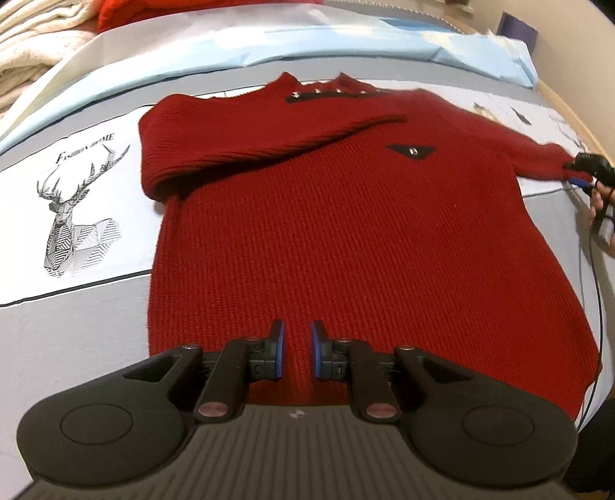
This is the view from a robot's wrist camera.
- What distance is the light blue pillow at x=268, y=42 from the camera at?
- 20.2 inches, roughly.
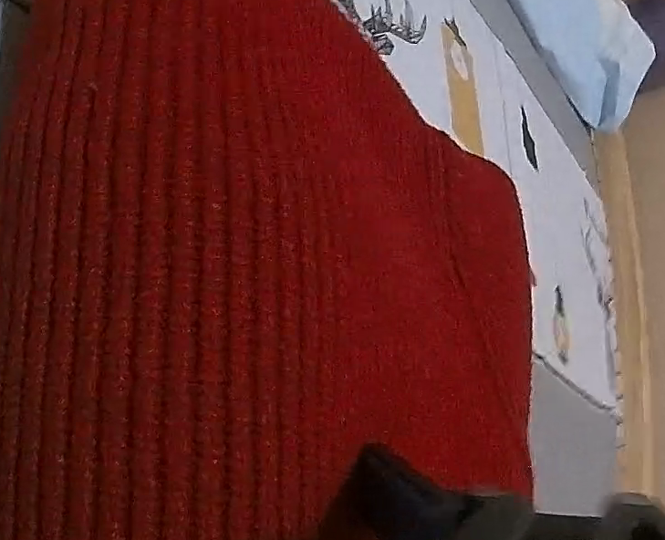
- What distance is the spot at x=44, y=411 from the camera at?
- 4.9 inches, roughly.
